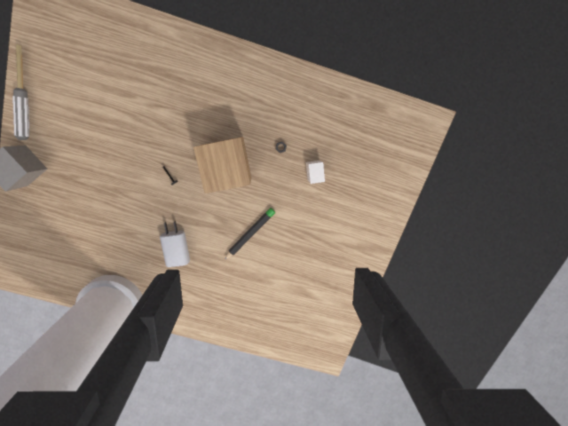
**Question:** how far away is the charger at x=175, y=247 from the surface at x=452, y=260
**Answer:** roughly 383 mm

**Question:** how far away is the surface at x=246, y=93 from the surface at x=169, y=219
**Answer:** roughly 192 mm

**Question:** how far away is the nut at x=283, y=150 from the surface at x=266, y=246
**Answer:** roughly 132 mm

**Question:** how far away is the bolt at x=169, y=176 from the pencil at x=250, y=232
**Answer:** roughly 127 mm

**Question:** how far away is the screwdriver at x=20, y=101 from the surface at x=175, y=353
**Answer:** roughly 1362 mm

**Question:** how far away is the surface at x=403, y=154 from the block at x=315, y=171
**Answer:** roughly 120 mm

